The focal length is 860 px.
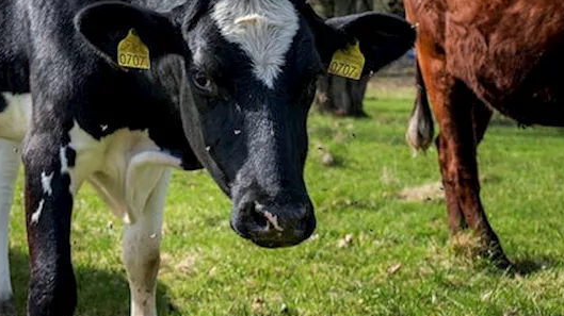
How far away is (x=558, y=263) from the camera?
6929 millimetres

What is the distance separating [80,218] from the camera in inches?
325

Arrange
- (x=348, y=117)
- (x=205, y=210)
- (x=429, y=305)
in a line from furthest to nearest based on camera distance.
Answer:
1. (x=348, y=117)
2. (x=205, y=210)
3. (x=429, y=305)

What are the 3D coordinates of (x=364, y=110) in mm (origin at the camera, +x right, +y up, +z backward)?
(1954, 1186, -21791)

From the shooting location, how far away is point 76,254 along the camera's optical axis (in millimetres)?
6776

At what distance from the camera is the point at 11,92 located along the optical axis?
411cm

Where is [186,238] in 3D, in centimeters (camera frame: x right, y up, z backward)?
(-83, -70, -743)

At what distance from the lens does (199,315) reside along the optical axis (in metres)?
5.22

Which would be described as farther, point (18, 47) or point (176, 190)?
point (176, 190)

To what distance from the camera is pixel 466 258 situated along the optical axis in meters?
6.81

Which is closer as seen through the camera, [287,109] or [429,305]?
[287,109]

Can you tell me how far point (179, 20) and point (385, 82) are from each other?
35333 millimetres

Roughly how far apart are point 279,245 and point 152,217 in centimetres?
127

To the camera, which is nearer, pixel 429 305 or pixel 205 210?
pixel 429 305

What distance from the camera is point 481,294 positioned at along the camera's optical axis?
5.92 meters

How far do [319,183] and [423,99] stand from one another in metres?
2.27

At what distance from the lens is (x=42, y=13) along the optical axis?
3.74m

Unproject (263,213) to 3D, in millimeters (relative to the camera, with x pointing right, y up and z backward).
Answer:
(-65, -185, -2926)

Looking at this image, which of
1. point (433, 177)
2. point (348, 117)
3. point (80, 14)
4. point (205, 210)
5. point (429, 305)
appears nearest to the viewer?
point (80, 14)

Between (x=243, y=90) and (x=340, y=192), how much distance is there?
6.84m

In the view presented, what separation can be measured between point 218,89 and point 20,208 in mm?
5859

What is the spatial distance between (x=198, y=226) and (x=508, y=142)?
1018 cm

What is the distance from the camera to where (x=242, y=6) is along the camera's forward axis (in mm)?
3166
